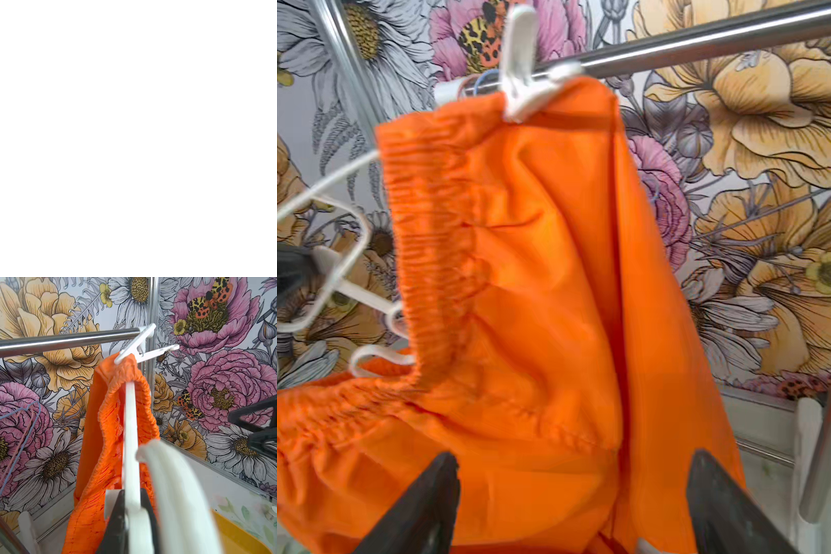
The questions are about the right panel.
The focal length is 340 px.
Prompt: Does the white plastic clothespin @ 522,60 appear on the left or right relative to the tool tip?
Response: left

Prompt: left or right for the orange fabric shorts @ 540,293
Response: left

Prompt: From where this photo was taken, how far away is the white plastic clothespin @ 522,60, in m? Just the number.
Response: 0.167

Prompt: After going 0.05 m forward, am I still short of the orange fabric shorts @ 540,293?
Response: yep

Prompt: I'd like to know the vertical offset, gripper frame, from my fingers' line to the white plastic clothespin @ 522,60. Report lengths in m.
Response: 0.097 up

